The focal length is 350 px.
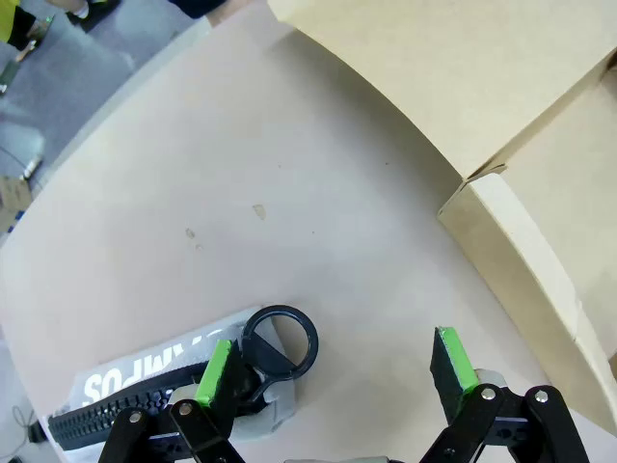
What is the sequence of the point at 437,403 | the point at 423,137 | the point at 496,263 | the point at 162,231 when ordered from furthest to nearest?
the point at 162,231 → the point at 423,137 → the point at 437,403 → the point at 496,263

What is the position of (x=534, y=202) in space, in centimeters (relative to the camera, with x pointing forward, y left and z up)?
(22.3, -16.9, 2.6)

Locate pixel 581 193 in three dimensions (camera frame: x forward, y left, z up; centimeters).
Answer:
(21.6, -21.6, 3.4)

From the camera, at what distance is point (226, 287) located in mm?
259

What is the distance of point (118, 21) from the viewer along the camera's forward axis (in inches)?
58.34

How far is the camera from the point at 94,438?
163 millimetres

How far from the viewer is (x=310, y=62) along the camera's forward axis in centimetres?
27.3

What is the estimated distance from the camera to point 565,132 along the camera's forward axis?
0.224 metres

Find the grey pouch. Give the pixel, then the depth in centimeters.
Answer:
(126, 370), 22.4 centimeters

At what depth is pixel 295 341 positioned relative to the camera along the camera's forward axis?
243mm

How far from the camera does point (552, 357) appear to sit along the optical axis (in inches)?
6.85

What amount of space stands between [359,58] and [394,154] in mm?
85

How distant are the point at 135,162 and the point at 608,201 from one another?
418 millimetres

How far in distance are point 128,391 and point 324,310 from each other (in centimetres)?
14.1

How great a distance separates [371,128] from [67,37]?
7.749ft

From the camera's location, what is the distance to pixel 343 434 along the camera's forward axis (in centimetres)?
22.8

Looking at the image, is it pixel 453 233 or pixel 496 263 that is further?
pixel 453 233

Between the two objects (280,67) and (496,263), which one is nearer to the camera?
(496,263)
